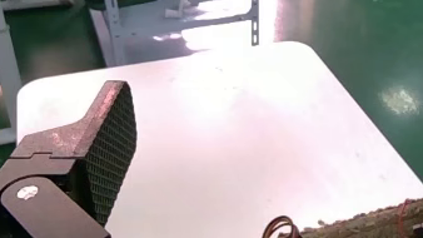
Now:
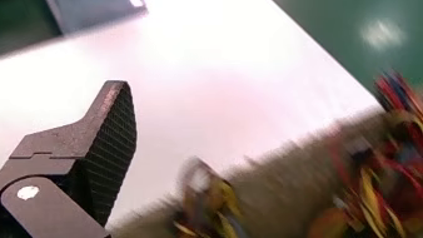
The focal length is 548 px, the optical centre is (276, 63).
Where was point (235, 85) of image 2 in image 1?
[280, 137]
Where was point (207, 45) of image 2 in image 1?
[256, 93]
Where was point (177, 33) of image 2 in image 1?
[228, 77]
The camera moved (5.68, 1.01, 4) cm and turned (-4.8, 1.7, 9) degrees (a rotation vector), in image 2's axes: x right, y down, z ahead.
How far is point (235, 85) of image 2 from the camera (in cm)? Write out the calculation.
Match in image 1: (280, 137)
Lens distortion: small
Without the rotation = (280, 137) rotated by (4.8, -1.7, -9) degrees = (272, 91)
Parallax in x = 272 - 235 = 37 px
Pixels from centre = 272 - 276 = -4 px
Depth = (focal length * move right - pixels from centre * move ahead) / parallax = (548 * 5.68 - (-4) * 4) / 37 = (3112.64 - (-16)) / 37 = 3128.64 / 37 = 84.6 cm
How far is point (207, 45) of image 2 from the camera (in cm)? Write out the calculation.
Match in image 1: (256, 93)
Lens distortion: small
Without the rotation = (256, 93) rotated by (4.8, -1.7, -9) degrees = (241, 51)
Parallax in x = 241 - 207 = 34 px
Pixels from centre = 241 - 276 = -35 px
Depth = (focal length * move right - pixels from centre * move ahead) / parallax = (548 * 5.68 - (-35) * 4) / 34 = (3112.64 - (-140)) / 34 = 3252.64 / 34 = 95.7 cm
